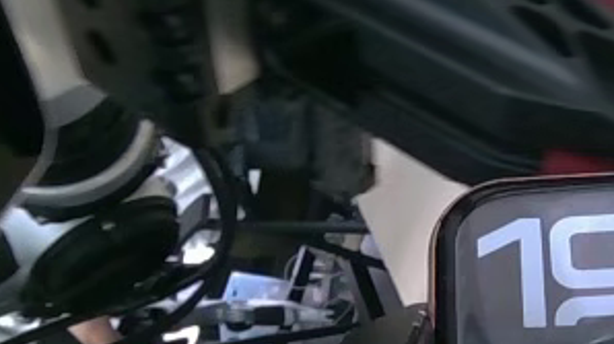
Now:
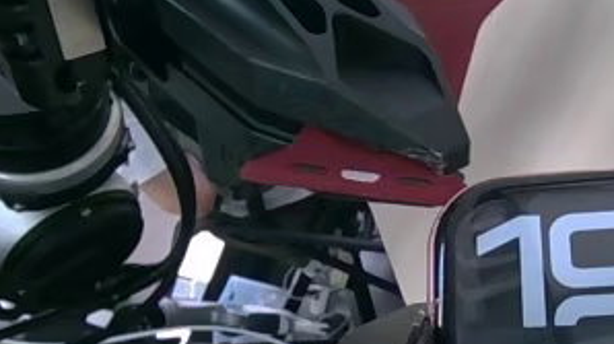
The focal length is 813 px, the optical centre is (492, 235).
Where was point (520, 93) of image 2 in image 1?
hidden
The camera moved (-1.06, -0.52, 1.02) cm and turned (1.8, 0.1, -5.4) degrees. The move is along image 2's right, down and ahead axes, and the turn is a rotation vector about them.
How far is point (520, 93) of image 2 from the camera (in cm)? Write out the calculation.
In image 1: hidden, so can't triangulate
Estimated depth ≈ 26.0 cm
